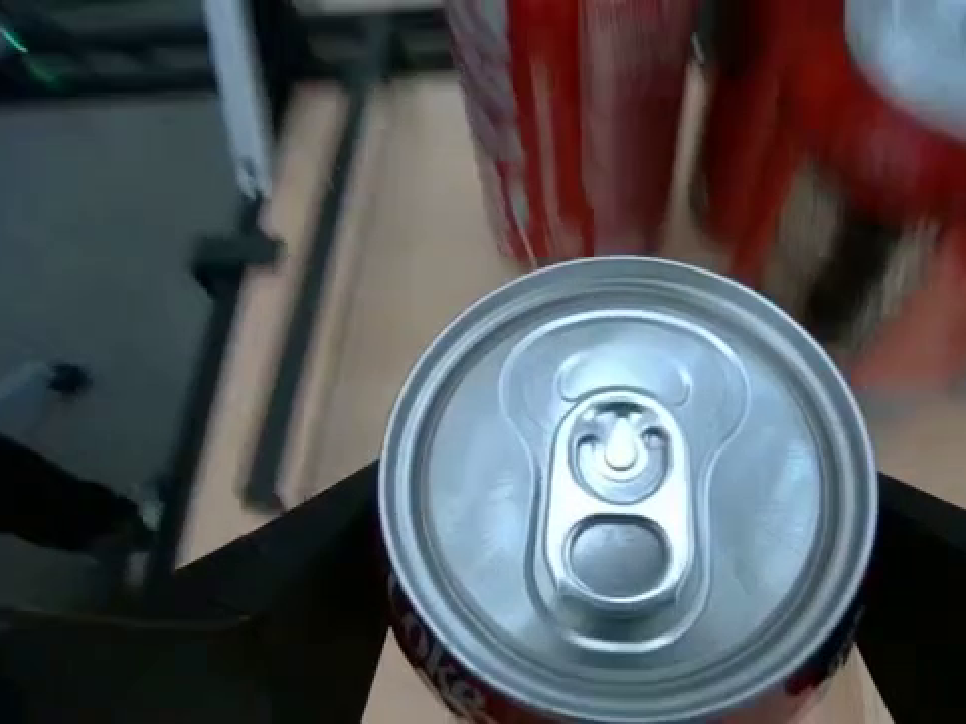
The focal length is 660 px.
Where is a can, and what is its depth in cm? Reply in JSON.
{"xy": [630, 485], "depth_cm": 7.9}
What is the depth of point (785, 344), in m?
0.09
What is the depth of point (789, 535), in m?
0.08
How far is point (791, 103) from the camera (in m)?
0.13
